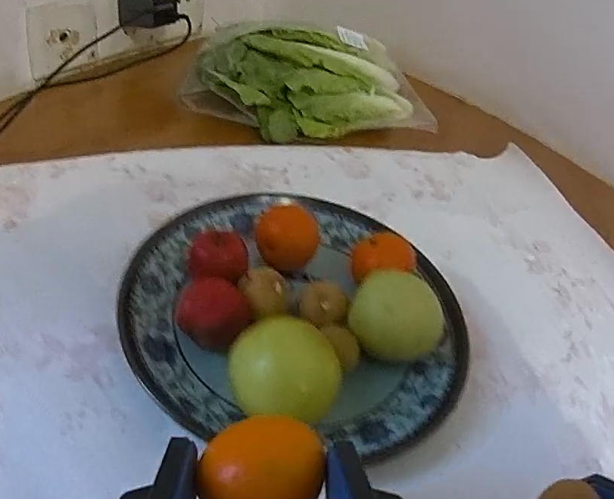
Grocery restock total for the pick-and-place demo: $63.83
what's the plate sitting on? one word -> Tablecloth
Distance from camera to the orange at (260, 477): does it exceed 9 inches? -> no
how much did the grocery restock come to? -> $63.83 total
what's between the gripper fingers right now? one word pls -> Orange
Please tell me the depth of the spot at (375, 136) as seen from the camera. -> 17.6 inches
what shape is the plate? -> The plate is round.
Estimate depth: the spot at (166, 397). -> 6.8 inches
